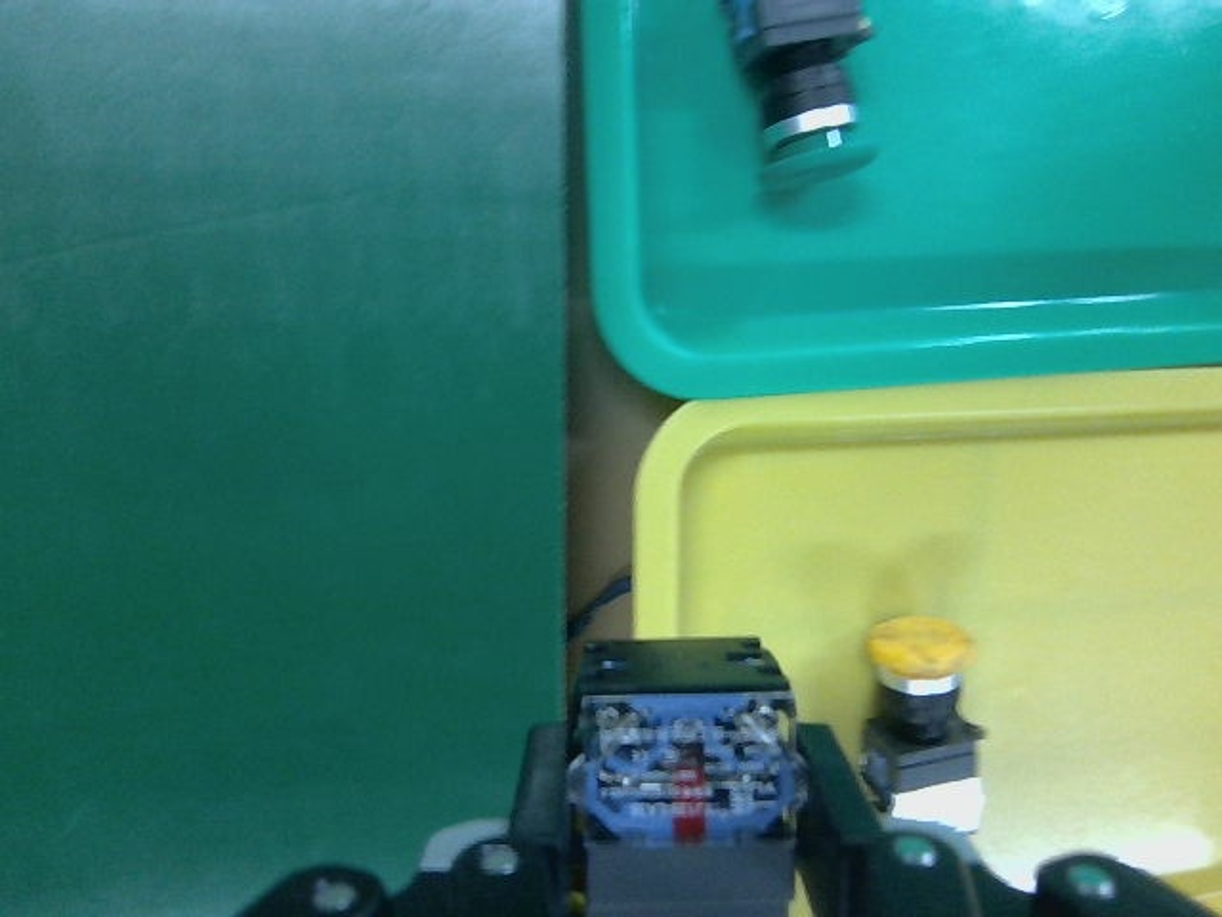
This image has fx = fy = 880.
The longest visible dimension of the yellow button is 1.6 in.
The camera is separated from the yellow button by 13.0 in.
